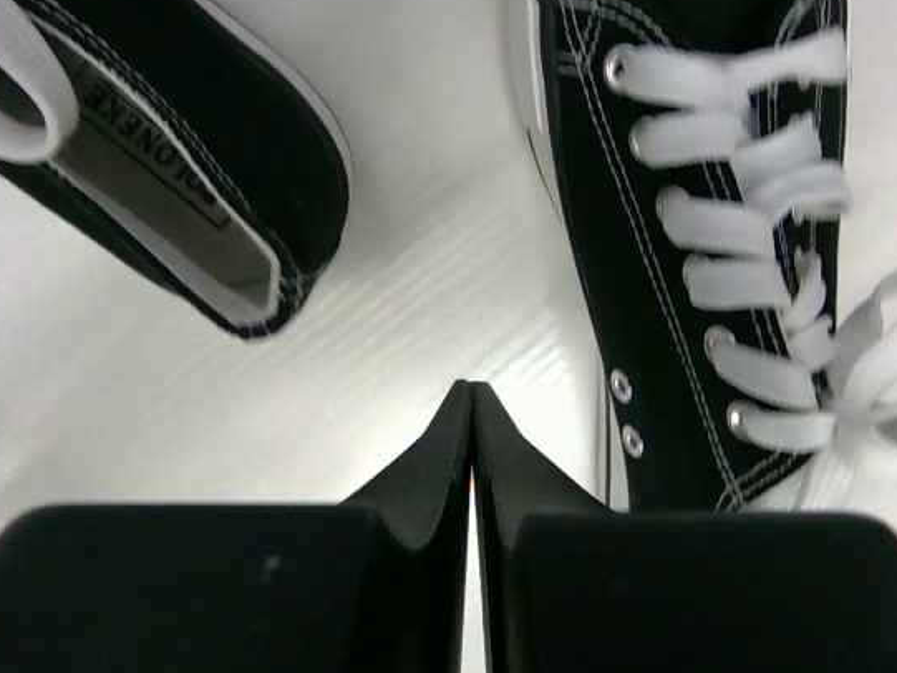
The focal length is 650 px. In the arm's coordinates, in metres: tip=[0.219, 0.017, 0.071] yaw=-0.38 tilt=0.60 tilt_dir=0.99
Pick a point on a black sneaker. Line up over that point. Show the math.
Black sneaker: pixel (186, 128)
Where the gripper would land: (444, 325)
Offset right in the image ≈ -0.054 m
Offset up in the image ≈ 0.060 m
Image right, in the arm's axes = (cos(yaw), sin(yaw)) = (cos(-0.38), sin(-0.38)) = (0.929, -0.371)
Image up, in the arm's axes = (-sin(yaw), cos(yaw)) = (0.371, 0.929)
Move = offset right × image right + offset up × image up = -0.054 × (0.929, -0.371) + 0.060 × (0.371, 0.929) = (-0.028, 0.076) m
Target = tip + move = (0.219, 0.017) + (-0.028, 0.076) = (0.191, 0.093) m
Distance to move = √((-0.028)² + 0.076²) = 0.081 m
Lined up already (within 0.02 m)? 0.081 ≥ 0.02, so no
